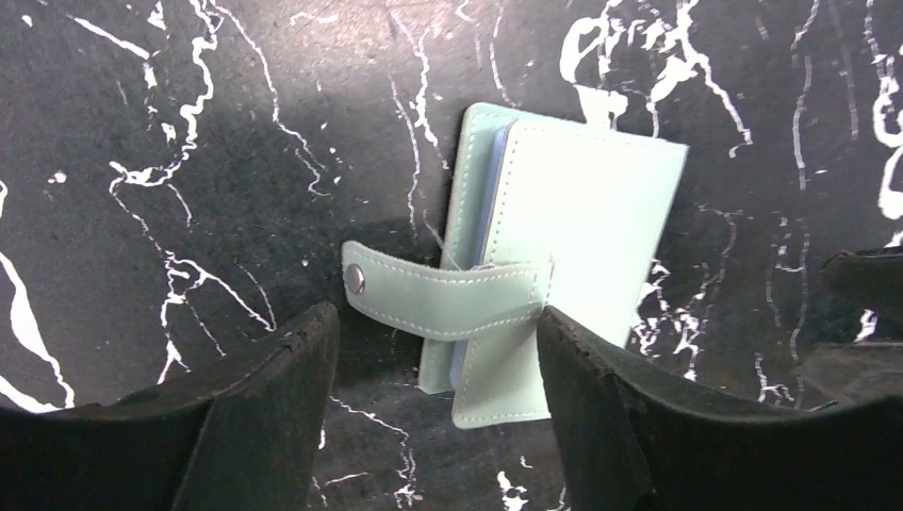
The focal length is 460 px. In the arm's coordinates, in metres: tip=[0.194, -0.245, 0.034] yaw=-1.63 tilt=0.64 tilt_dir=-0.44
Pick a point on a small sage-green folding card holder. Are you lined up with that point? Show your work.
Small sage-green folding card holder: at (556, 250)
Going straight down, the gripper lands at: (435, 314)
Error right in the image ~ 0.039 m
Error up in the image ~ 0.020 m
Image right, in the arm's axes = (cos(yaw), sin(yaw)) = (cos(-1.63), sin(-1.63)) = (-0.059, -0.998)
Image up, in the arm's axes = (-sin(yaw), cos(yaw)) = (0.998, -0.059)
Move = error right * image right + error up * image up = 0.039 * (-0.059, -0.998) + 0.020 * (0.998, -0.059) = (0.018, -0.040) m
Goal = tip + move = (0.194, -0.245) + (0.018, -0.040) = (0.212, -0.285) m
Length of the move = sqrt(0.018**2 + (-0.040)**2) = 0.044 m
Lined up (within 0.02 m)? 0.044 >= 0.02, so no
